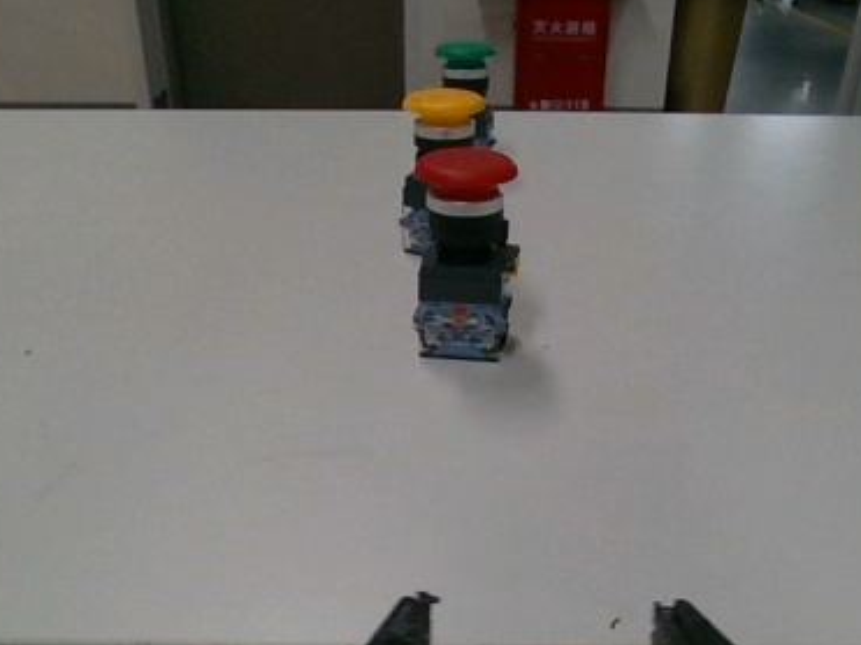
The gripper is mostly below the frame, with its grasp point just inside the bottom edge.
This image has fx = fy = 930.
Query: The yellow button @ [444, 110]: left or right of the hand?
Result: left
Query: The yellow button @ [444, 110]: still ahead of the fingertips after they advance 280 millimetres in the direction they face? (yes/no)
Result: yes
